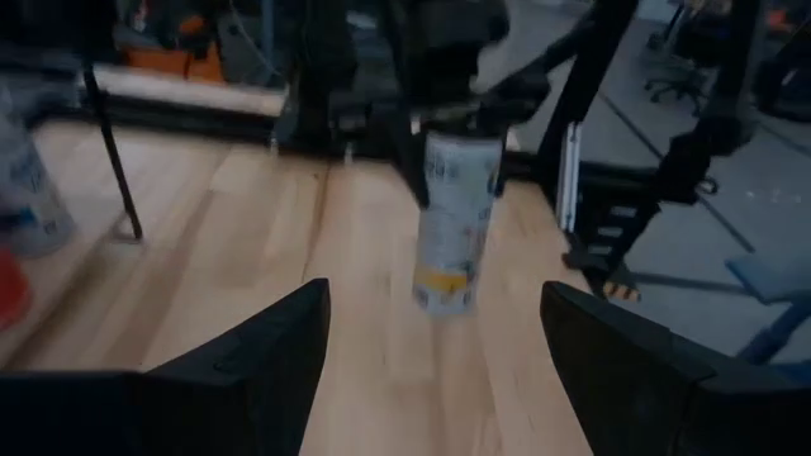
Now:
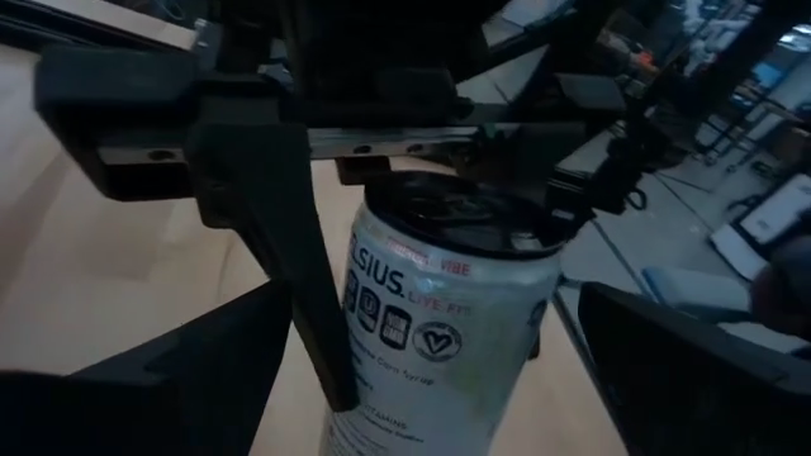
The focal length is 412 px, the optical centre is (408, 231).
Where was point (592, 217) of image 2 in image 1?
[657, 210]
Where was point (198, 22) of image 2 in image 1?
[286, 86]
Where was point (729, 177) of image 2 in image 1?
out of view
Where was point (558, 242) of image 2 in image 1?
moved
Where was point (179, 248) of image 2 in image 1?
[275, 264]
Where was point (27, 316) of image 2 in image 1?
[187, 311]
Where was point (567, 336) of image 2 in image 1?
hidden
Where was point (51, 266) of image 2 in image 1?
[198, 280]
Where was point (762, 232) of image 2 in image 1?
out of view
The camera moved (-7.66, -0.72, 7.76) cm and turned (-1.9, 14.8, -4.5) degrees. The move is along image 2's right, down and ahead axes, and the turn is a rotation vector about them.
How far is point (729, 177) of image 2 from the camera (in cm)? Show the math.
In image 1: out of view, so can't triangulate
Depth ≈ 353.1 cm
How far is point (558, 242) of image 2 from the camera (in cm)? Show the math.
In image 1: it moved, so can't triangulate
Depth ≈ 10.2 cm
